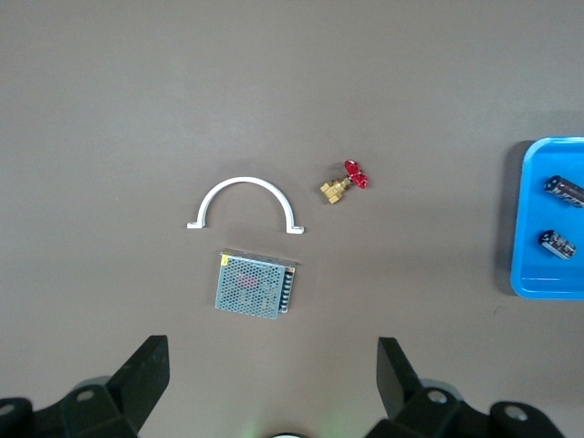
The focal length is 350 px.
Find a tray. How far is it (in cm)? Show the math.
Location: (540, 274)
Edges: (547, 138), (547, 297)
Apparent span = 297 − 138 = 159 px
Real span ≈ 26.1 cm
Distance from the camera = focal length × real span / apparent span = 350 × 26.1 / 159 = 57.5 cm
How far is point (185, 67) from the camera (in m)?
0.581
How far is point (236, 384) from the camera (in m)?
0.678
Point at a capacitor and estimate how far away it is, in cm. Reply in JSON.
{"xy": [558, 245], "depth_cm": 57.3}
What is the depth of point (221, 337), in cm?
66.2
